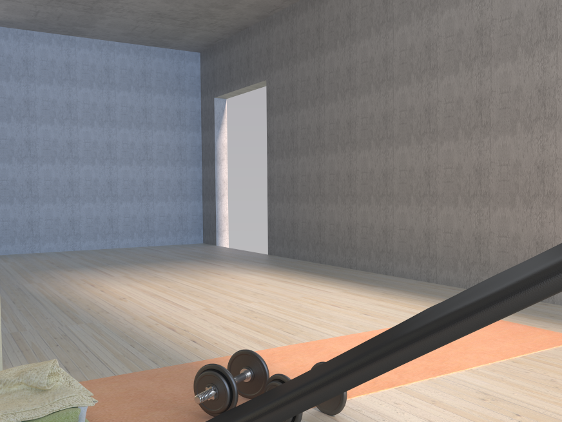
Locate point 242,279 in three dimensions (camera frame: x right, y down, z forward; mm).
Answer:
(-334, 583, 4888)

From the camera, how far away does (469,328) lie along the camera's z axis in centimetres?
84

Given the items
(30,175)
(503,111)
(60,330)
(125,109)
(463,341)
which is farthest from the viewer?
(125,109)

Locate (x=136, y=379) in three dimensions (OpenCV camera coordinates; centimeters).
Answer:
(-58, 67, 226)

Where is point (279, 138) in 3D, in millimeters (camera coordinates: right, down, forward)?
(-18, -824, 6522)

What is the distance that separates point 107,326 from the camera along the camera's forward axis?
317cm

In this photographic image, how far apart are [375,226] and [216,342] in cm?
266

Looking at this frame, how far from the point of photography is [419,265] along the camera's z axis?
4697mm

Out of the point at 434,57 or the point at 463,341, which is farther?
the point at 434,57

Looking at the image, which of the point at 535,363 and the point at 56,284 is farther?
the point at 56,284

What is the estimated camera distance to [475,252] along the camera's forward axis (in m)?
4.22

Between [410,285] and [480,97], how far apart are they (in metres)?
1.50

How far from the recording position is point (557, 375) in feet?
7.45

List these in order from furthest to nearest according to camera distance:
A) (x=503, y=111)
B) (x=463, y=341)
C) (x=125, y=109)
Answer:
(x=125, y=109) → (x=503, y=111) → (x=463, y=341)

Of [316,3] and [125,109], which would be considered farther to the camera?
[125,109]

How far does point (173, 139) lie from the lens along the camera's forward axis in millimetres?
8130

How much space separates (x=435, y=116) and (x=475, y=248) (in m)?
1.09

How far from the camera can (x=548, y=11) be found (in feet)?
12.1

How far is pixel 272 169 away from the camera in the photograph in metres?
6.66

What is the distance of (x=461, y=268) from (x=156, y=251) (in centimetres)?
413

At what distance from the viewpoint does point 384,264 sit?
16.6 feet

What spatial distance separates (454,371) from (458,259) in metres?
2.15

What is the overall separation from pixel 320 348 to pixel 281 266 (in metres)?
3.00
